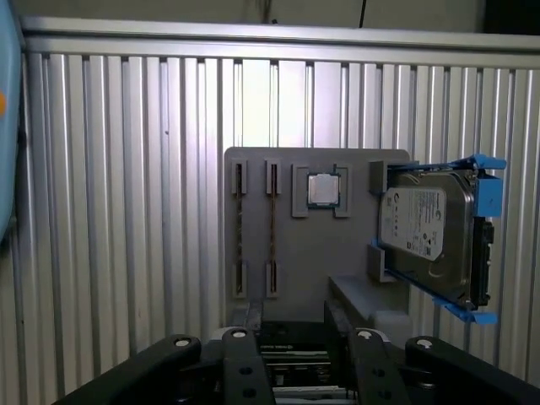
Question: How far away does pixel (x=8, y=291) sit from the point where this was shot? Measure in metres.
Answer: 0.357 meters

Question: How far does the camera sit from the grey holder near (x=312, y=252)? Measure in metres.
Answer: 0.371 meters

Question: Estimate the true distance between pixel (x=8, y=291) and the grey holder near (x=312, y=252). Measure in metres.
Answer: 0.334 meters

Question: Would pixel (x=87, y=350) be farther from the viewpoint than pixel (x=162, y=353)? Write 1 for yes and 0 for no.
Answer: 1

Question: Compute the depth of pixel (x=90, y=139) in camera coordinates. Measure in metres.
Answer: 0.353 meters

